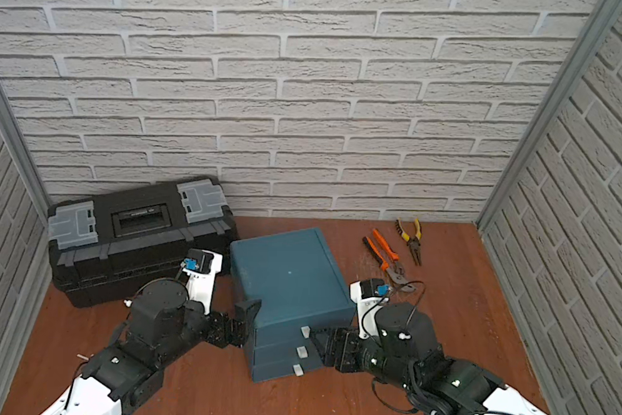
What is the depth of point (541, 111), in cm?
99.1
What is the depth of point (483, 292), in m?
1.10
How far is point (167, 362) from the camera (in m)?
0.62
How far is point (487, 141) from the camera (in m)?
1.07
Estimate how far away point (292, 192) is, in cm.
120.4
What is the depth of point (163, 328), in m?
0.58
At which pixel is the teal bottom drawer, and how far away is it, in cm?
(294, 366), 92.3 cm
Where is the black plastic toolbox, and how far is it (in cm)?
(113, 248), 94.2 cm
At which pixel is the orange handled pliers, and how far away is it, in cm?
(397, 275), 111.7 cm
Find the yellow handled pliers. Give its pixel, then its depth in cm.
(413, 241), 118.8 cm
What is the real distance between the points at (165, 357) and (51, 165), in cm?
74.8
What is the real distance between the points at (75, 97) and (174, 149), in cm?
24.2
